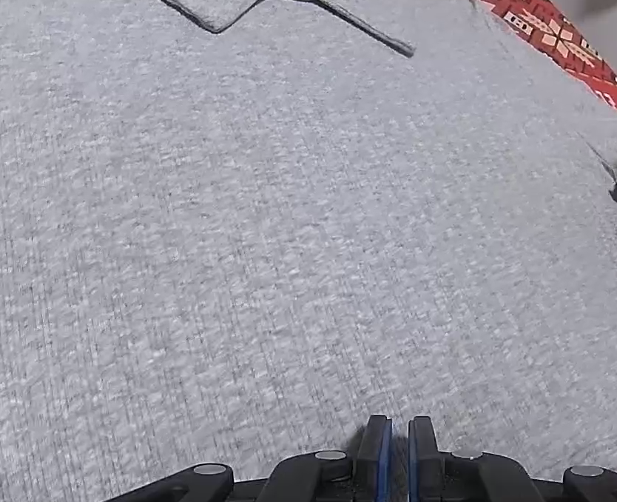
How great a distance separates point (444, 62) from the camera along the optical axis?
0.341m

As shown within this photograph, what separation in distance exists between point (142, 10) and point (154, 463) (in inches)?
8.45

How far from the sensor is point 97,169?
0.186 m

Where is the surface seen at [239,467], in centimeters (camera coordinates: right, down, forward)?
(-2.1, 5.9, 14.5)

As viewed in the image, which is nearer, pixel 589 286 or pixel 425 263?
pixel 425 263

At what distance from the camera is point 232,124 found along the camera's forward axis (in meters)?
0.226

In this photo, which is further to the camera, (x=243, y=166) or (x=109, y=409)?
(x=243, y=166)

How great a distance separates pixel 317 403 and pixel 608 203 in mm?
260

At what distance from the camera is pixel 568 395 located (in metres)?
0.207

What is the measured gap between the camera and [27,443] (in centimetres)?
12.6

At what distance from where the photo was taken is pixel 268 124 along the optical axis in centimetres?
23.4

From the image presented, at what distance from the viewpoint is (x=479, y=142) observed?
296mm

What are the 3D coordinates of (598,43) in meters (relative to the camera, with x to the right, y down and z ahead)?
(0.803, -0.622, 1.344)

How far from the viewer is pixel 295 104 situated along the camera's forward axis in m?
0.250

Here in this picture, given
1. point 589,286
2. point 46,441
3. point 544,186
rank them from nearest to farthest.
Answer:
point 46,441 → point 589,286 → point 544,186

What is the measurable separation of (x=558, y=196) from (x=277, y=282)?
195 millimetres

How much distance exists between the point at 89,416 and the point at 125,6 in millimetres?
203

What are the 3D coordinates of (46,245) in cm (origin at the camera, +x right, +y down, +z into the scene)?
(-8.4, -0.3, 16.2)

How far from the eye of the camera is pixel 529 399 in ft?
0.649

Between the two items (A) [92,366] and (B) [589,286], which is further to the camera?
(B) [589,286]

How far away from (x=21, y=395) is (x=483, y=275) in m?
0.185

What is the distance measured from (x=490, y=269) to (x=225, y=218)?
0.388ft

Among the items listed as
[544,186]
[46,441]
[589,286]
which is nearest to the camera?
[46,441]
